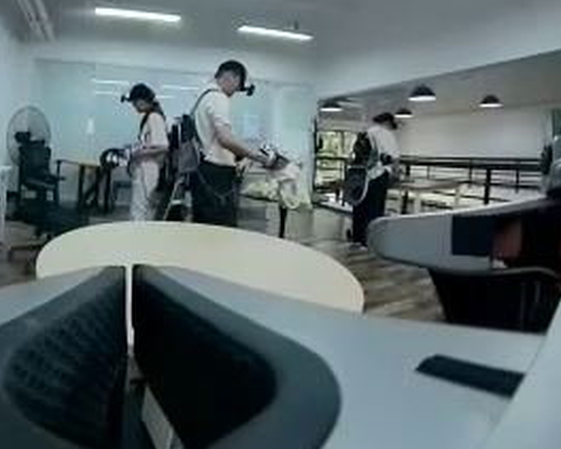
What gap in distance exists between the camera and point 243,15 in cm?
541.3

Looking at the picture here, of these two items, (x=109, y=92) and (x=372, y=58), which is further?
(x=372, y=58)

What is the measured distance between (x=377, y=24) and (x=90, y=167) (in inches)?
229.61

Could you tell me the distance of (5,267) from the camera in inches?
87.03

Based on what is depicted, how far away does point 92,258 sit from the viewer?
37.81 inches

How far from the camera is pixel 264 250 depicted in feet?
4.634

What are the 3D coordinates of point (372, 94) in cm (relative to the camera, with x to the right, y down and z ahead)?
(194.3, -239.8, 649.7)

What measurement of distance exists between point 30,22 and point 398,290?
5907mm

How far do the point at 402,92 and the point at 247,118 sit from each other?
3.158 metres

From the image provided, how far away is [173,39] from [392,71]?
13.328ft

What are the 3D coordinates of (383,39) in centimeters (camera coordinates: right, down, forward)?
(215.4, -320.5, 580.0)

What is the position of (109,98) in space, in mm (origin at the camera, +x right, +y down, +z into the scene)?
(-2757, -2018, 4627)

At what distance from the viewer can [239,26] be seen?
5.350 metres

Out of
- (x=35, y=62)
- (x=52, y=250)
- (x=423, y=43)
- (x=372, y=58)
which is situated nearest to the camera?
(x=52, y=250)

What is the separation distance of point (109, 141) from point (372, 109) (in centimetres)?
537.4

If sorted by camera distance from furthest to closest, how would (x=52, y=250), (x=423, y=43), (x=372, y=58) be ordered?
1. (x=372, y=58)
2. (x=423, y=43)
3. (x=52, y=250)

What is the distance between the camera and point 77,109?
14.486ft

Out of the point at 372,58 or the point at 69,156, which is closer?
the point at 69,156

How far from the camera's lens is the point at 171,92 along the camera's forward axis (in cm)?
513.5

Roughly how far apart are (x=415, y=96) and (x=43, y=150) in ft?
22.078

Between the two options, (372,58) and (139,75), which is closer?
(139,75)

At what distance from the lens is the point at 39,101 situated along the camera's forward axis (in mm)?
4066

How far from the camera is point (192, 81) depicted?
526.8cm
